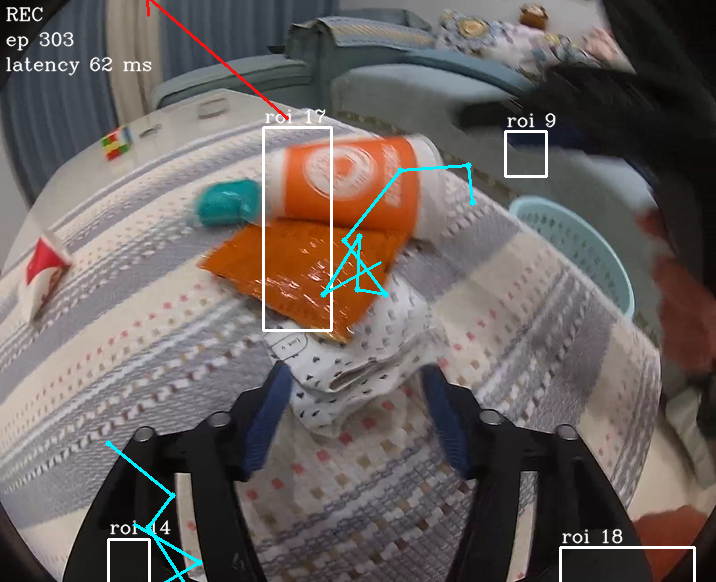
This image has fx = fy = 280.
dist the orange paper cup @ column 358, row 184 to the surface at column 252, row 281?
~8.9 centimeters
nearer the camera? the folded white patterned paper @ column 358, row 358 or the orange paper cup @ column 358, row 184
The folded white patterned paper
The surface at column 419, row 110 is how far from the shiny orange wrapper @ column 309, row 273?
~86.3 centimeters
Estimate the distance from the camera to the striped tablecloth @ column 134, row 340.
~12.9 centimeters
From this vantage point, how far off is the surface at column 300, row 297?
~13.8 centimeters
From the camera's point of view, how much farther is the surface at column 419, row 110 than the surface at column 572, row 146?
~61.4 centimeters
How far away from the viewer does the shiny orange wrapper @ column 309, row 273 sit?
~14.6 centimeters
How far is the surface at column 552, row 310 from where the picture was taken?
~16.5 centimeters
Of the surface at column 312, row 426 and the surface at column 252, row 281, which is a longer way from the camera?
The surface at column 252, row 281
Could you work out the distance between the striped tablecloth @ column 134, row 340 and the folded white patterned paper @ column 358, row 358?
~14.0 centimeters
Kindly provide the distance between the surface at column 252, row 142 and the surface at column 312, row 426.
~34.9 centimeters
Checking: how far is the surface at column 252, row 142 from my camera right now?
~30.7 centimeters
